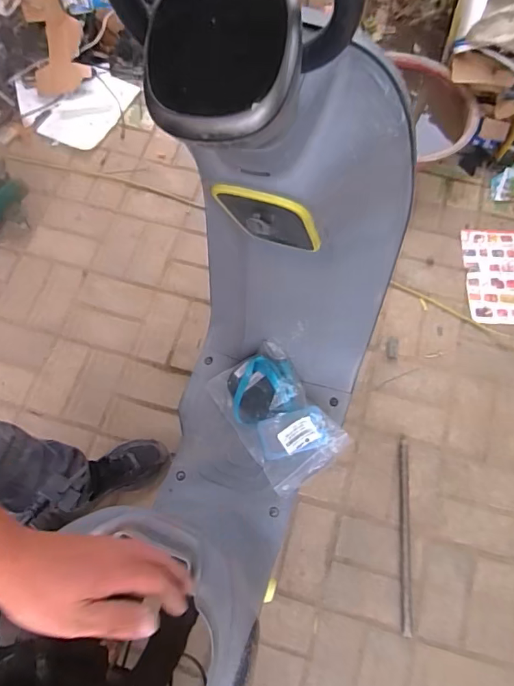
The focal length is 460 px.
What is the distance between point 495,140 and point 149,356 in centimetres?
113.1

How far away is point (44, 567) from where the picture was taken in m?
0.302

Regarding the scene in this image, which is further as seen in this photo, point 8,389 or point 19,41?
point 19,41

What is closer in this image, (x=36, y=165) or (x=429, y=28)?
(x=36, y=165)

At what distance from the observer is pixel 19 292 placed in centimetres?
118.9

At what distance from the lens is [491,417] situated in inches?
43.15

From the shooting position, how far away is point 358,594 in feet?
3.124

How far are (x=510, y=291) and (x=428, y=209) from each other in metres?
0.310

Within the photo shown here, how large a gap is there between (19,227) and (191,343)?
0.570 meters

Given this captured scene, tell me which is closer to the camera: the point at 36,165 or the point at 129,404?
the point at 129,404

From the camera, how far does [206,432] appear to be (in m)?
0.809

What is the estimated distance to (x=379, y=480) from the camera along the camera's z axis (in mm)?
1039

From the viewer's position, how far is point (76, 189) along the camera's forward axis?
130.0 centimetres

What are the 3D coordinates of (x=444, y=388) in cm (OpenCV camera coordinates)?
(45.4, 11.2, 112.1)

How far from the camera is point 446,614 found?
94.0cm

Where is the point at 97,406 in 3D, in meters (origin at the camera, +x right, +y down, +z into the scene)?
(-0.385, 0.152, 1.087)

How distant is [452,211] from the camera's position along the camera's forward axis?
129.8 centimetres

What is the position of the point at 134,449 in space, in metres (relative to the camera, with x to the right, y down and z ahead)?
(-0.269, 0.235, 0.994)

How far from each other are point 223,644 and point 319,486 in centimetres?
65.9

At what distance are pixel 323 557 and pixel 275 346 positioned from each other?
0.493 m

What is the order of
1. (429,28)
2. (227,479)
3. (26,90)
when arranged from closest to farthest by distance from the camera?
(227,479) → (26,90) → (429,28)

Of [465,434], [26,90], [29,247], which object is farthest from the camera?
[26,90]

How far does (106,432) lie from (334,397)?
554 mm
